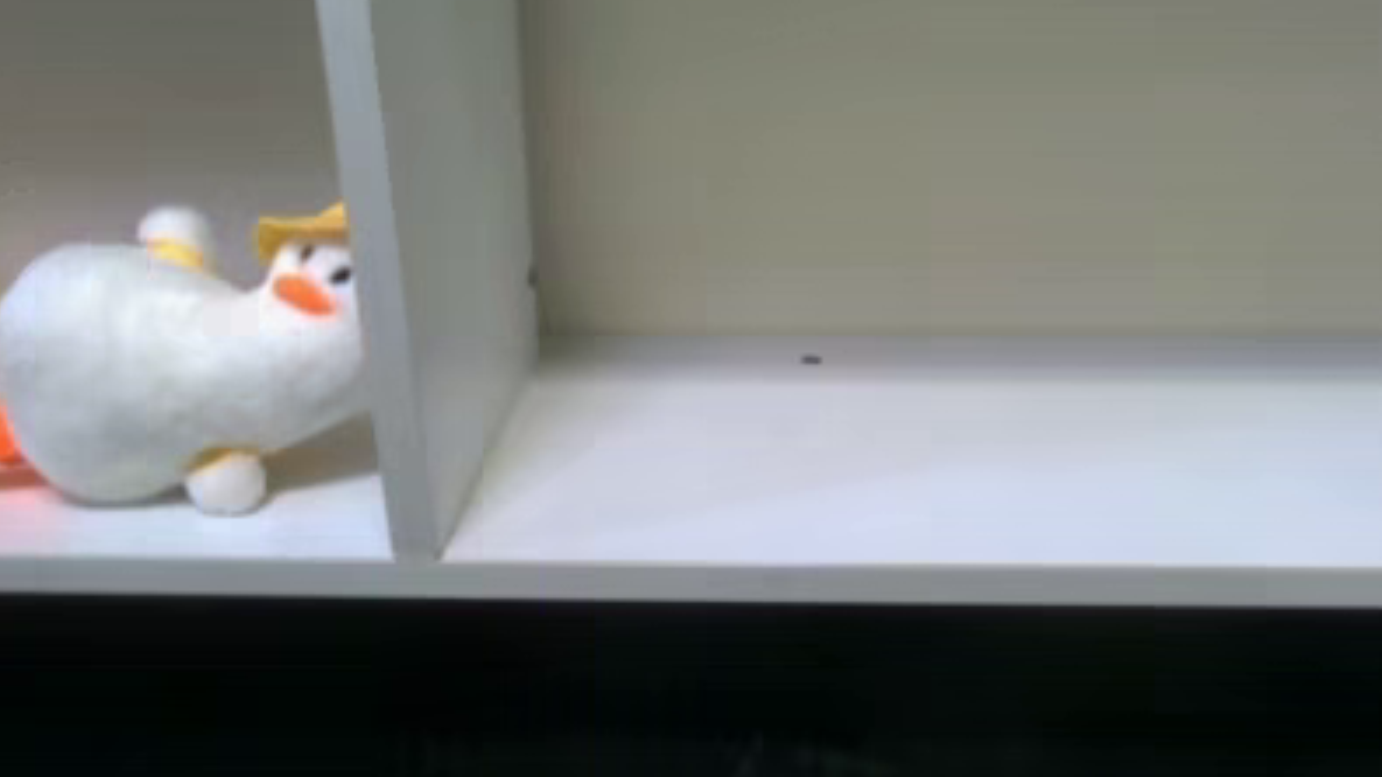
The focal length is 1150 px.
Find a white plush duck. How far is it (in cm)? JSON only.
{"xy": [166, 372], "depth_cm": 32.8}
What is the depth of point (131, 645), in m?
0.43
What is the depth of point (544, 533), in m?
0.33
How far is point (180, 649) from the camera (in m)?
0.43
